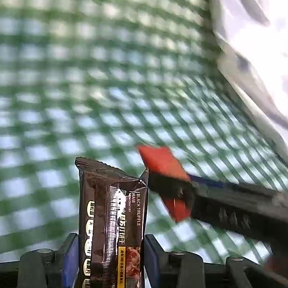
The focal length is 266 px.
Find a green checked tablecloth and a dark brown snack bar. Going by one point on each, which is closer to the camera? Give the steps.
Green checked tablecloth: pixel (12, 61), depth ≈ 49.8 cm
Dark brown snack bar: pixel (111, 222), depth ≈ 14.4 cm
Compare the depths: 14.4 < 49.8
Closer to the camera: dark brown snack bar
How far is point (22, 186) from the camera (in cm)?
41.6
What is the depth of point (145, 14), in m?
0.615
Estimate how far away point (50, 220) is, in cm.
39.5
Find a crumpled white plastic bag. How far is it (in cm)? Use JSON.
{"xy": [281, 61], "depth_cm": 80.3}
